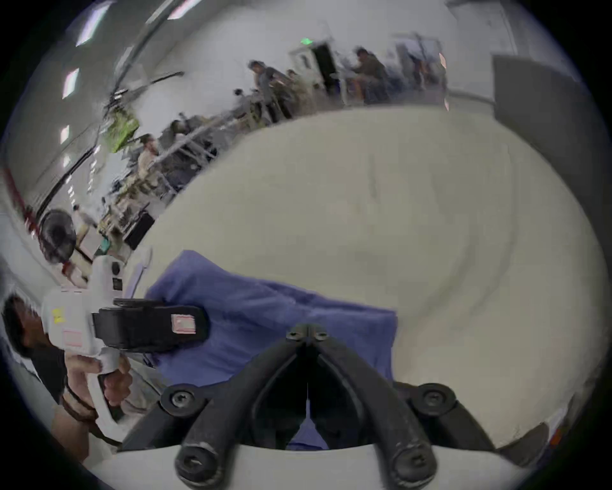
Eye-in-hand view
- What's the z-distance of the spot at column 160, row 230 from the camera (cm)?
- I'd say 65.8 centimetres.
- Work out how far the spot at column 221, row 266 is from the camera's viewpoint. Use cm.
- Depth: 37.3 centimetres.
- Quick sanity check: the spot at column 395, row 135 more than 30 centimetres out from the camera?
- yes
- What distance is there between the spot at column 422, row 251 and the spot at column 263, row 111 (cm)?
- approx 539.6 centimetres
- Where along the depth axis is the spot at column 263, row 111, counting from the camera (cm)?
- Maybe 399.4 centimetres.
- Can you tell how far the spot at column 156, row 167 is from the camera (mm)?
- That's 1678 millimetres.
